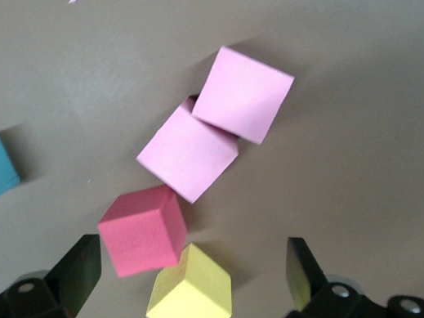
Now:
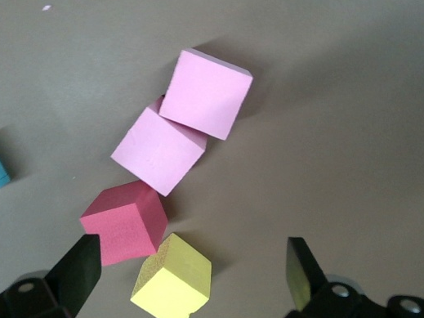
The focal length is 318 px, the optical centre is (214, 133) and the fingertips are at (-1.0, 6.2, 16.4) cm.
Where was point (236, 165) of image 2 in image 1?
[264, 172]
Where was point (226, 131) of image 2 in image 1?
[263, 134]
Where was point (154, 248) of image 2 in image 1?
[176, 259]
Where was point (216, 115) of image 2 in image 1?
[252, 117]
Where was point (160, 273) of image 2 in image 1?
[180, 286]
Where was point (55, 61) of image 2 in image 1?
[78, 57]
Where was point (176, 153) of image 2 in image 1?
[207, 156]
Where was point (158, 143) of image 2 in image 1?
[189, 145]
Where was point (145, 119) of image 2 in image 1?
[176, 119]
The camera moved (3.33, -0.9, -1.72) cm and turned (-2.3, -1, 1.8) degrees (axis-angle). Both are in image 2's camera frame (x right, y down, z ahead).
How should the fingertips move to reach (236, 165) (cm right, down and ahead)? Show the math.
Match in image 1: (264, 172)
Lens distortion: small
Without the rotation = (264, 172) rotated by (2.3, 1, -1.8) degrees = (270, 158)
Shift in x = 270 - 236 = 34 px
Pixels from centre = 270 - 214 = 56 px
Depth = (focal length × move right - pixels from centre × move ahead) / shift = (318 × 3.33 - 56 × (-1.72)) / 34 = (1058.94 - (-96.32)) / 34 = 1155.26 / 34 = 34.0 cm
Right of the camera = (x - centre x) × depth / focal length = (236 - 214) × 34.0 / 318 = 2.4 cm
Down from the camera = (y - centre y) × depth / focal length = (165 - 133) × 34.0 / 318 = 3.4 cm
Offset = (right, down, depth) - fingertips = (2.4, 3.4, 34.0) - (-1.0, 6.2, 16.4) = (3.4, -2.8, 17.6) cm
Between the fingers? no
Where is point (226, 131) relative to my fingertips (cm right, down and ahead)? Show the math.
Match in image 1: (263, 134)
Lens distortion: small
Without the rotation = (263, 134) rotated by (2.3, 1, -1.8) degrees = (269, 120)
Shift in x = 269 - 226 = 43 px
Pixels from centre = 269 - 214 = 55 px
Depth = (focal length × move right - pixels from centre × move ahead) / shift = (318 × 3.33 - 55 × (-1.72)) / 43 = (1058.94 - (-94.6)) / 43 = 1153.54 / 43 = 26.8 cm
Right of the camera = (x - centre x) × depth / focal length = (226 - 214) × 26.8 / 318 = 1.0 cm
Down from the camera = (y - centre y) × depth / focal length = (131 - 133) × 26.8 / 318 = -0.2 cm
Offset = (right, down, depth) - fingertips = (1.0, -0.2, 26.8) - (-1.0, 6.2, 16.4) = (2.0, -6.4, 10.4) cm
Between the fingers? no
